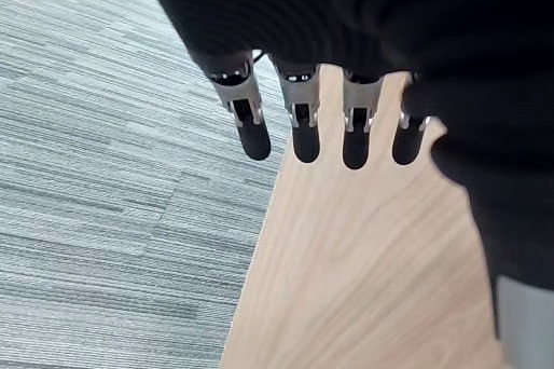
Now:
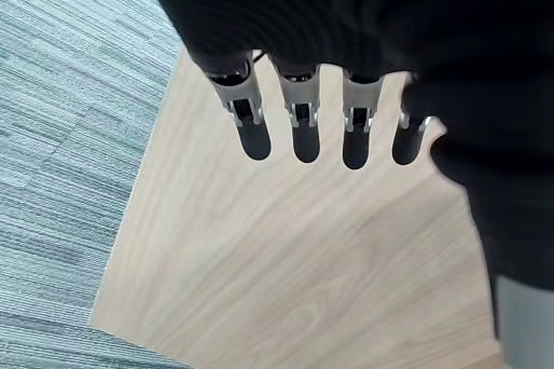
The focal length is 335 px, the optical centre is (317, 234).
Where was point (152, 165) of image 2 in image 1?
[275, 217]
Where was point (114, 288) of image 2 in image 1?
[240, 340]
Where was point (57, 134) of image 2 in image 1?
[160, 201]
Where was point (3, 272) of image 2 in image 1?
[136, 335]
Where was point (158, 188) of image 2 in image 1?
[281, 238]
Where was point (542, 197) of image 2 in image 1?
on the gripper
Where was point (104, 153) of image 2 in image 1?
[200, 211]
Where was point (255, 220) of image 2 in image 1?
[380, 255]
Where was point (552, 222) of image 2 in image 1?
on the gripper
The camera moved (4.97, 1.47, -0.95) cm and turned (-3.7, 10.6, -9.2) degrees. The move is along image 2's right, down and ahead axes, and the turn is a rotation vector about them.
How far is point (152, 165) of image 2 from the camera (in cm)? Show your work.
Same point in image 1: (275, 217)
Lens distortion: small
Without the rotation = (275, 217) rotated by (3.7, -10.6, 9.2) degrees = (215, 182)
Disparity in x = 215 - 152 = 63 px
Pixels from centre = 215 - 317 = -102 px
Depth = (focal length × move right - pixels from centre × move ahead) / disparity = (335 × 4.97 - (-102) × (-0.95)) / 63 = (1664.95 - 96.9) / 63 = 1568.05 / 63 = 24.9 cm
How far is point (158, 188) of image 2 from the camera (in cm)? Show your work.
Same point in image 1: (281, 238)
Lens distortion: small
Without the rotation = (281, 238) rotated by (3.7, -10.6, 9.2) degrees = (218, 205)
Disparity in x = 218 - 158 = 60 px
Pixels from centre = 218 - 317 = -99 px
Depth = (focal length × move right - pixels from centre × move ahead) / disparity = (335 × 4.97 - (-99) × (-0.95)) / 60 = (1664.95 - 94.05) / 60 = 1570.9 / 60 = 26.2 cm
